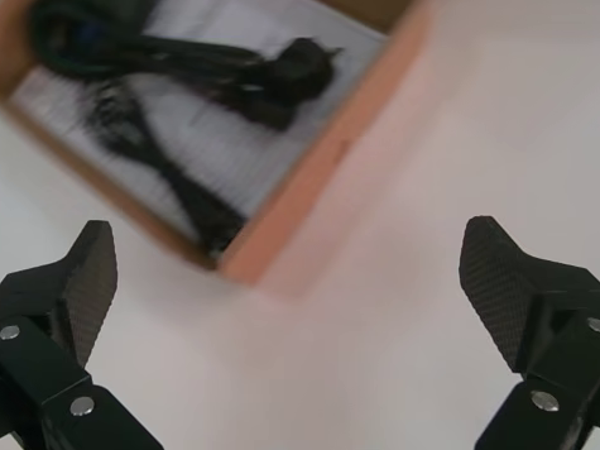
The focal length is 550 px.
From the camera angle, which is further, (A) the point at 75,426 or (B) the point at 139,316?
(B) the point at 139,316

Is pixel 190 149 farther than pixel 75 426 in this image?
Yes

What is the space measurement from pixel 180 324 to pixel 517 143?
210 mm

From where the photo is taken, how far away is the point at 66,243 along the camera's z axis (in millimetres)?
338

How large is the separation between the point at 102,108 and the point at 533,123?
251 millimetres

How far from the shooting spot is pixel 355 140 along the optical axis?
0.309 meters

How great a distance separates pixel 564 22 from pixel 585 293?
0.240m

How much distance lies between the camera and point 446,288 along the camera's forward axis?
11.55 inches

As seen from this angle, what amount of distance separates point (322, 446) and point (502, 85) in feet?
0.705

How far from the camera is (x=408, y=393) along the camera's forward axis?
0.289 m

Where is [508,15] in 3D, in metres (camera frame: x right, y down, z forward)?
(0.115, -0.116, 0.308)

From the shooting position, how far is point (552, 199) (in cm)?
29.0

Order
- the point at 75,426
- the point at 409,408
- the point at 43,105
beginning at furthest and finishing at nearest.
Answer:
1. the point at 43,105
2. the point at 409,408
3. the point at 75,426

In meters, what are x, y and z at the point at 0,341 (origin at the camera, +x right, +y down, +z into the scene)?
(-0.052, 0.020, 0.092)

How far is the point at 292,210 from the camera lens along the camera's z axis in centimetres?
28.5

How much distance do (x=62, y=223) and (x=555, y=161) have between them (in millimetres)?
288

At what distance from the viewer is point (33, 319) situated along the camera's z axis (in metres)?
0.102

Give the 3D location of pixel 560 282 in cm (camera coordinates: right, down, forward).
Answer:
(5.3, 1.2, 11.8)

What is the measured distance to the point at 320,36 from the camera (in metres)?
0.327

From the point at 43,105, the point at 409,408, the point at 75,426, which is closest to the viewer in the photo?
the point at 75,426

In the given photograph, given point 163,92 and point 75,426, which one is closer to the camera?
point 75,426

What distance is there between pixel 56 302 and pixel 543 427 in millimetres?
87

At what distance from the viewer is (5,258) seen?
13.54 inches
